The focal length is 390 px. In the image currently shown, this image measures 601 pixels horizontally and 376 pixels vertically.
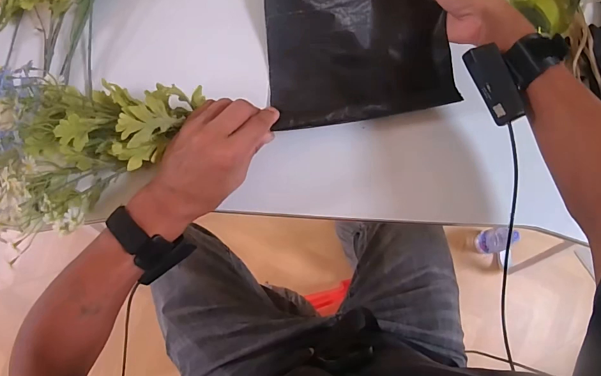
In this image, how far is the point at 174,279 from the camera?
554 millimetres

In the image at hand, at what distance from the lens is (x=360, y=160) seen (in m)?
0.397

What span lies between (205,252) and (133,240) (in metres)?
0.282

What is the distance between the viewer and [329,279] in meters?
1.093

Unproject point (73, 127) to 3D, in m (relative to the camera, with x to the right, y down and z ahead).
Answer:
(-0.209, -0.056, 0.318)

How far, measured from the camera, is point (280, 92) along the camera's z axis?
42.1cm

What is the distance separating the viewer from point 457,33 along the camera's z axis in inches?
13.78

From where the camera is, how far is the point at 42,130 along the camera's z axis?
1.058ft

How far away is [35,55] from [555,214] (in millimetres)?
692

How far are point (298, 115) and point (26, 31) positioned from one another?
17.03 inches

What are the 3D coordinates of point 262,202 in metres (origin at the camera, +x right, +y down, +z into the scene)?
(-0.036, 0.014, 0.369)

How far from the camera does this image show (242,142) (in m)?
0.333

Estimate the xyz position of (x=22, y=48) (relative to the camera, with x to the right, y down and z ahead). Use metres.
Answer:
(-0.394, -0.198, 0.430)

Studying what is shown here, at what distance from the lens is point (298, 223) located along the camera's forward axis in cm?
112.4

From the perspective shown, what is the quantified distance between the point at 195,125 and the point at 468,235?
964mm

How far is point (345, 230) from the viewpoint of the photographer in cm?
107.6

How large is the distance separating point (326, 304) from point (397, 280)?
1.335 feet
